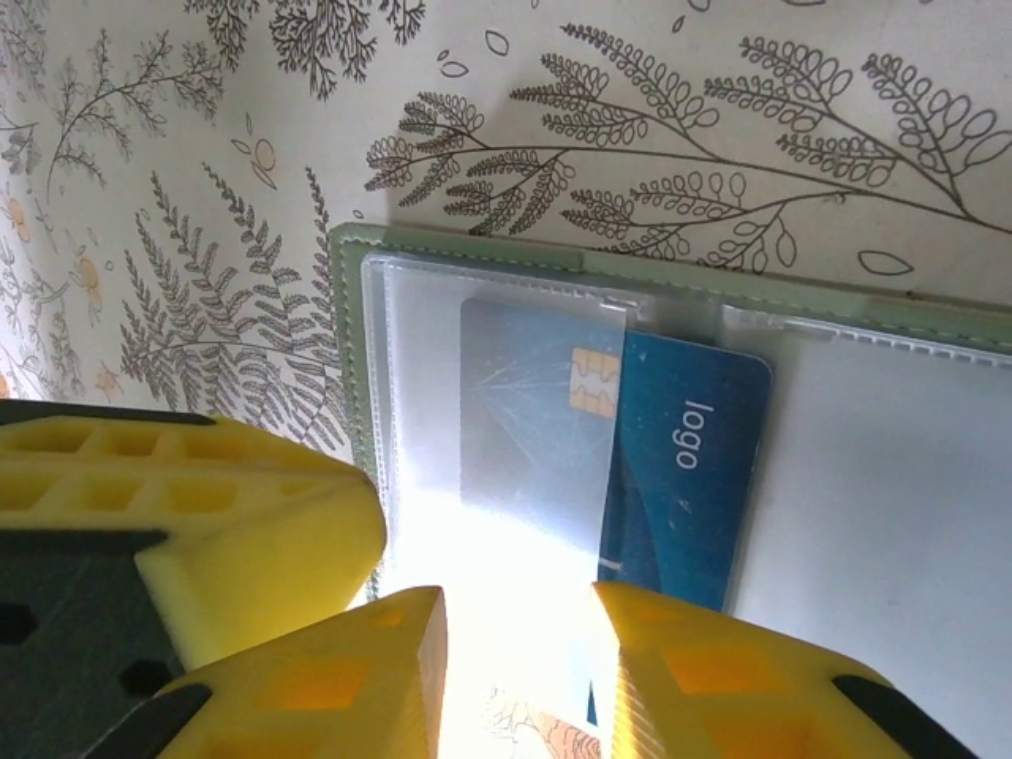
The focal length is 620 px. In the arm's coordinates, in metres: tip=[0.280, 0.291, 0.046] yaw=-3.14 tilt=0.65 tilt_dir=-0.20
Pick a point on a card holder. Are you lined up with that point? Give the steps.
Card holder: pixel (876, 533)
Spot straight below the gripper: (596, 541)
Offset right in the picture ~ 0.043 m
Offset up in the picture ~ 0.016 m
Picture right, in the arm's axes = (cos(yaw), sin(yaw)) = (cos(-3.14), sin(-3.14)) = (-1.000, -0.002)
Picture up, in the arm's axes = (-sin(yaw), cos(yaw)) = (0.002, -1.000)
Move = offset right * picture right + offset up * picture up = 0.043 * (-1.000, -0.002) + 0.016 * (0.002, -1.000) = (-0.043, -0.016) m
New position = tip + move = (0.280, 0.291) + (-0.043, -0.016) = (0.237, 0.275) m
Length of the move = sqrt((-0.043)**2 + (-0.016)**2) = 0.046 m
Lined up (within 0.02 m)? 0.046 >= 0.02, so no
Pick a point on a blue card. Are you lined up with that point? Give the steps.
Blue card: pixel (693, 399)
Spot straight below the gripper: (596, 541)
Offset right in the picture ~ 0.016 m
Offset up in the picture ~ 0.031 m
Picture right, in the arm's axes = (cos(yaw), sin(yaw)) = (cos(-3.14), sin(-3.14)) = (-1.000, -0.002)
Picture up, in the arm's axes = (-sin(yaw), cos(yaw)) = (0.002, -1.000)
Move = offset right * picture right + offset up * picture up = 0.016 * (-1.000, -0.002) + 0.031 * (0.002, -1.000) = (-0.016, -0.031) m
New position = tip + move = (0.280, 0.291) + (-0.016, -0.031) = (0.264, 0.260) m
Length of the move = sqrt((-0.016)**2 + (-0.031)**2) = 0.035 m
Lined up (within 0.02 m)? 0.035 >= 0.02, so no
